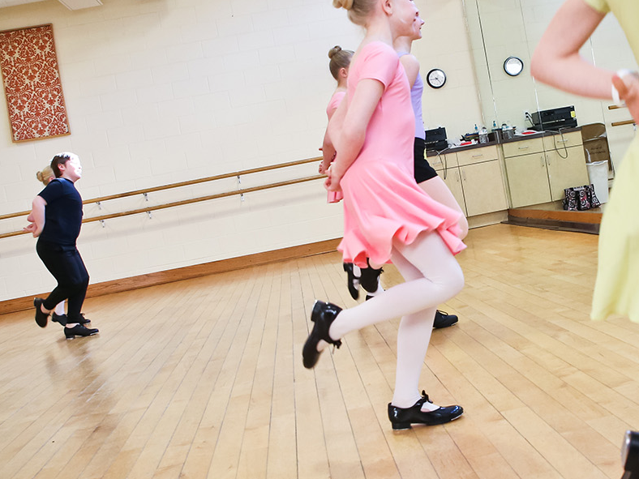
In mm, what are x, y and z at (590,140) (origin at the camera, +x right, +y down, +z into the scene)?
(2135, -781, 6812)

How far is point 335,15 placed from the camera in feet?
32.9

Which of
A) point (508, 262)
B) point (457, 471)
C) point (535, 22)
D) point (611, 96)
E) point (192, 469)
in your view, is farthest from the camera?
point (535, 22)

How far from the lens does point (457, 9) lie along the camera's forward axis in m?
10.2

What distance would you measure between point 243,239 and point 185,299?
233 centimetres

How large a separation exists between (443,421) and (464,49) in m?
8.27

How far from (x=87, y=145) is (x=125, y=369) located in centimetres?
589

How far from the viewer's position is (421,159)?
3.78 m

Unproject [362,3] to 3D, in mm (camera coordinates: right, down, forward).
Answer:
(118, -627, 2386)

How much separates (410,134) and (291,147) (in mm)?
7806

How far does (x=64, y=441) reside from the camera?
3.29 m

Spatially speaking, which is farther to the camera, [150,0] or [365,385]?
[150,0]

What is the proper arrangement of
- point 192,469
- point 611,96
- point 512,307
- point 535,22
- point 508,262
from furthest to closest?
point 535,22
point 508,262
point 512,307
point 192,469
point 611,96

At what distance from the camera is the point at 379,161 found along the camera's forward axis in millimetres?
2403

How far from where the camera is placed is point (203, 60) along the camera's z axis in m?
10.1

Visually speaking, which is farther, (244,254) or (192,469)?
(244,254)

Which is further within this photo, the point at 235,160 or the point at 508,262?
the point at 235,160

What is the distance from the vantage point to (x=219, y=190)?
33.2 ft

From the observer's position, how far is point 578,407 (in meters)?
2.34

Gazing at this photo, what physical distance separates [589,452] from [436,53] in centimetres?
868

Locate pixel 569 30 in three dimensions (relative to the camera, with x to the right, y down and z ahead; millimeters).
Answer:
(339, -284, 1178)

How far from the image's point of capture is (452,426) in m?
2.45

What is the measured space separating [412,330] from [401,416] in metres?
0.26
